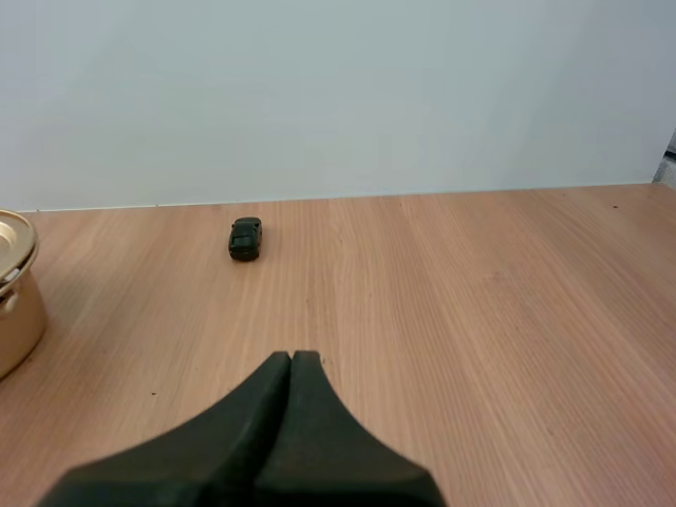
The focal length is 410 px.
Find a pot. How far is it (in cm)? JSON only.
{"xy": [22, 306], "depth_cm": 28.0}
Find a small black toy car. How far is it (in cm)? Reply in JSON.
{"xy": [247, 229], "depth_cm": 39.2}
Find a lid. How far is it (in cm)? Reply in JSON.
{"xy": [17, 231], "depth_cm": 29.3}
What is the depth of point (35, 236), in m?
0.29
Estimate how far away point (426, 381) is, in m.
0.27
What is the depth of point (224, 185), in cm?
47.1
